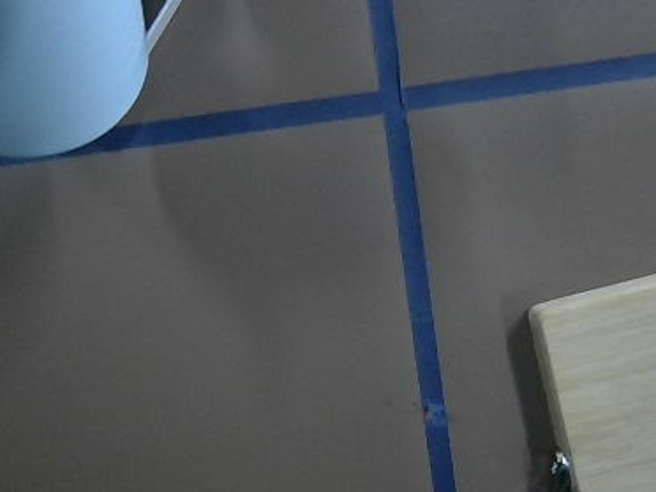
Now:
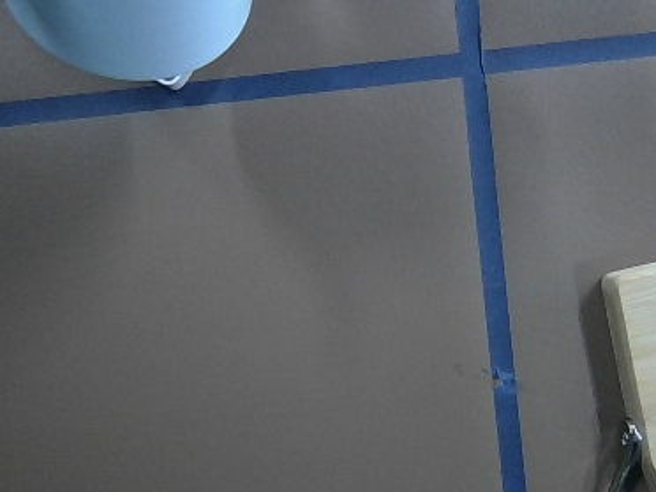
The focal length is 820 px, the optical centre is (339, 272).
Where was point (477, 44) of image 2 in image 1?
[396, 82]
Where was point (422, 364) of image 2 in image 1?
[352, 401]
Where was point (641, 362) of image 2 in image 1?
[566, 394]
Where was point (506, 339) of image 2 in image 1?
[435, 374]
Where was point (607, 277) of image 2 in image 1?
[533, 310]
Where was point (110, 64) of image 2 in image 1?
out of view
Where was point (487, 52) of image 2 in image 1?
[407, 88]
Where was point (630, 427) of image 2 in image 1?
[558, 456]
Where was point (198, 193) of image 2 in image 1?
[122, 239]
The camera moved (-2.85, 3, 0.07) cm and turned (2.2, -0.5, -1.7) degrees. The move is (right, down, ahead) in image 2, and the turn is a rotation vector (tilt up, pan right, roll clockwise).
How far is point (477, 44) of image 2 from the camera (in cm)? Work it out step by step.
Same point in image 1: (396, 82)
Lens distortion: small
Without the rotation = (396, 82) rotated by (-2.2, 0.5, 1.7) degrees = (408, 117)
Shift in y = 117 - 44 = 73 px
Pixels from centre = 117 - 272 = -155 px
Depth = (focal length · move down - pixels from centre · move ahead) / shift = (820 · 3 - (-155) · 0.07) / 73 = (2460 - (-10.85)) / 73 = 2470.85 / 73 = 33.8 cm
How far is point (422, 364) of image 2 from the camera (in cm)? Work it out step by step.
Same point in image 1: (352, 401)
Lens distortion: small
Without the rotation = (352, 401) rotated by (-2.2, 0.5, 1.7) degrees = (355, 434)
Shift in y = 434 - 364 = 70 px
Pixels from centre = 434 - 272 = 162 px
Depth = (focal length · move down - pixels from centre · move ahead) / shift = (820 · 3 - 162 · 0.07) / 70 = (2460 - 11.34) / 70 = 2448.66 / 70 = 35.0 cm
